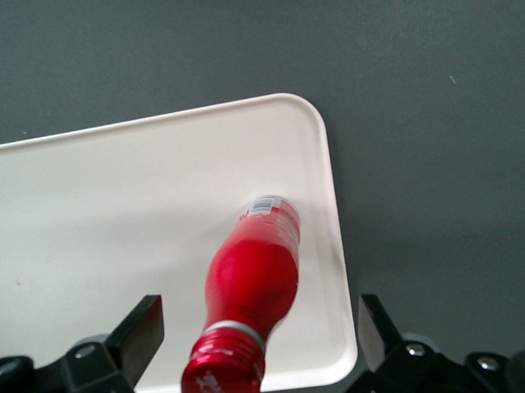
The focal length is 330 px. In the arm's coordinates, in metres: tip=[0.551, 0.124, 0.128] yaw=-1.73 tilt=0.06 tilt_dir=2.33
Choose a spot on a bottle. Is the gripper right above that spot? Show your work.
Bottle: pixel (252, 274)
Where the gripper would land: (257, 300)
Error right in the image ≈ -0.001 m
Error up in the image ≈ 0.017 m
Image right, in the arm's axes = (cos(yaw), sin(yaw)) = (cos(-1.73), sin(-1.73)) = (-0.159, -0.987)
Image up, in the arm's axes = (-sin(yaw), cos(yaw)) = (0.987, -0.159)
Move = error right * image right + error up * image up = -0.001 * (-0.159, -0.987) + 0.017 * (0.987, -0.159) = (0.017, -0.002) m
Goal = tip + move = (0.551, 0.124) + (0.017, -0.002) = (0.568, 0.122) m
Length of the move = sqrt(0.017^2 + (-0.002)^2) = 0.017 m
Lined up (within 0.02 m)? 0.017 < 0.02, so yes
